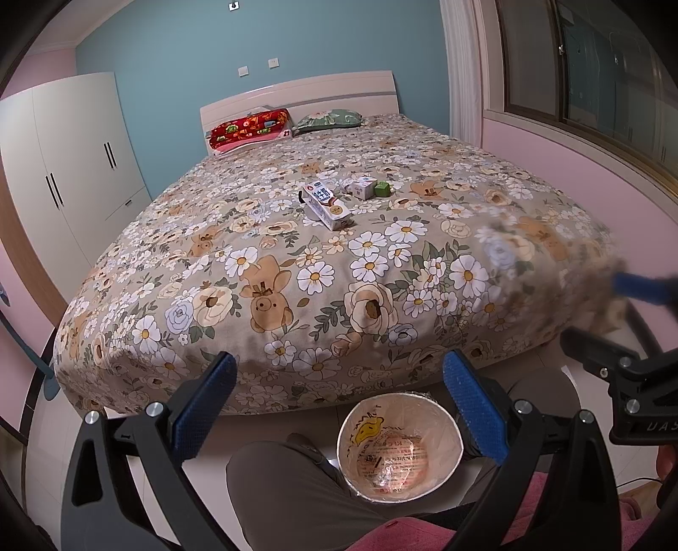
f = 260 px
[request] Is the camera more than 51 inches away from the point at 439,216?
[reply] Nope
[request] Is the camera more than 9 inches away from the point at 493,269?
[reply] Yep
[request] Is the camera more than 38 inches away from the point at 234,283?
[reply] Nope
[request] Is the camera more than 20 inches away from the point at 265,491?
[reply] Nope
